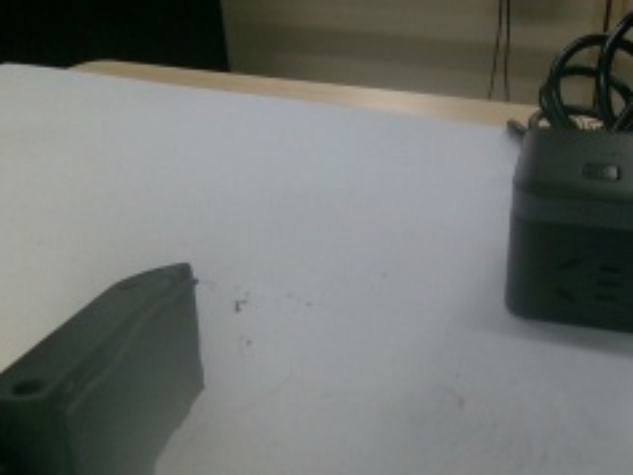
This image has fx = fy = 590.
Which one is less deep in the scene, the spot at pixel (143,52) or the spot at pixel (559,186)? spot at pixel (559,186)
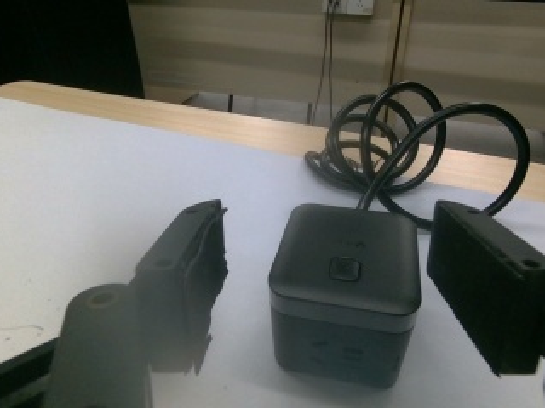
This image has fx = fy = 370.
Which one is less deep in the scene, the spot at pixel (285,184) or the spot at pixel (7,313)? spot at pixel (7,313)
